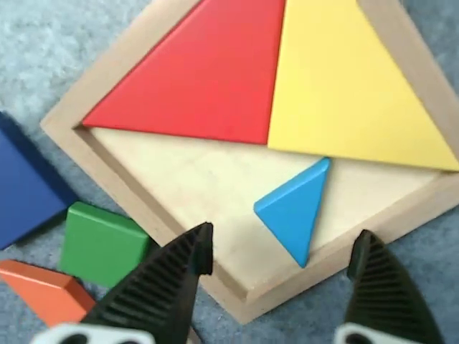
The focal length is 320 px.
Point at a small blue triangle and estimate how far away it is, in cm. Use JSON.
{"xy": [294, 208], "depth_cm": 12.1}
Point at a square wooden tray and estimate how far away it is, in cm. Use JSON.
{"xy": [180, 187], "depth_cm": 13.1}
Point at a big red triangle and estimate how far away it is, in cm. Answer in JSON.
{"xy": [200, 71], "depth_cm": 10.7}
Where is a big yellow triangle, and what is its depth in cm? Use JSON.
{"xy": [343, 86], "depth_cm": 10.3}
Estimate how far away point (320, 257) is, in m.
0.132
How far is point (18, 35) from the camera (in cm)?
11.8
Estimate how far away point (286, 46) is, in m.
0.101
